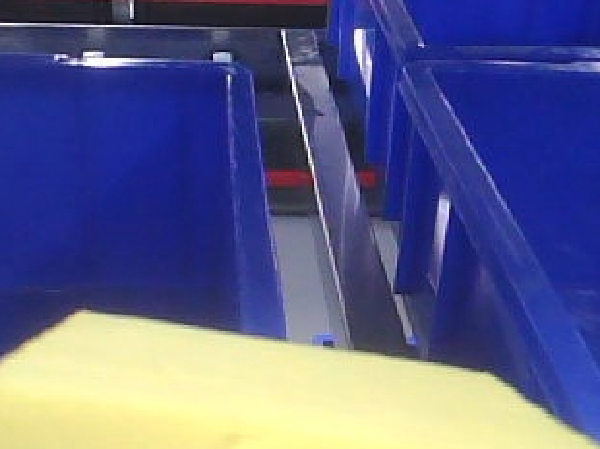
Query: How far is the point at [167, 275] from where the picture was taken?
Result: 688mm
Query: The grey metal rail @ [324, 206] from the deep blue plastic bin @ [30, 186], distance?
Result: 262mm
Query: Determine whether the grey metal rail @ [324, 206] is positioned farther from the camera than the deep blue plastic bin @ [30, 186]. (yes/no)
Result: yes
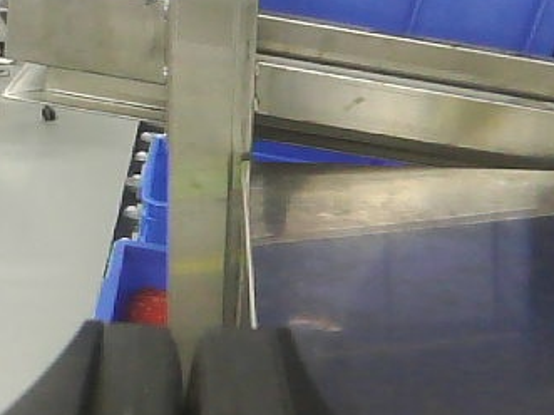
Query: How far is the steel shelf post @ [216, 22] from where the picture was taken?
Result: 581mm
Query: The point at [87, 325] from the steel shelf post @ [216, 22], distance?
Result: 489mm
Query: Determine whether the point at [79, 201] is positioned farther from the camera than the point at [87, 325]. (yes/no)
Result: yes
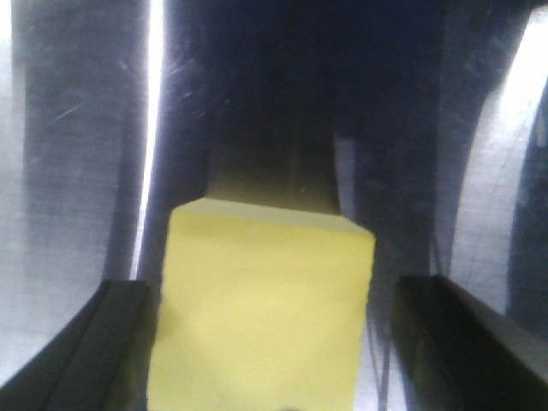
Query: How far is the point at [427, 258] from where the picture was taken?
Result: 191mm
Query: The point at [67, 125] from the block @ [261, 309], distance?
Result: 129mm
Query: Determine whether the point at [193, 356] is positioned farther from the camera than the point at [378, 82]. (yes/no)
Result: no
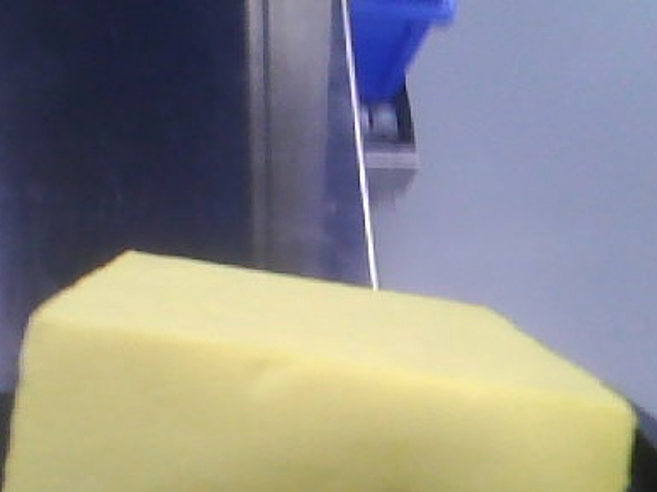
Query: How far is the yellow foam block @ [304, 431] from where the picture was taken?
Result: 77mm
Query: The yellow foam block @ [304, 431] from the point at [31, 58], distance?
Result: 312mm
Query: Determine whether the point at [58, 187] is positioned farther from the camera than the point at [612, 165]. (yes/no)
Result: no
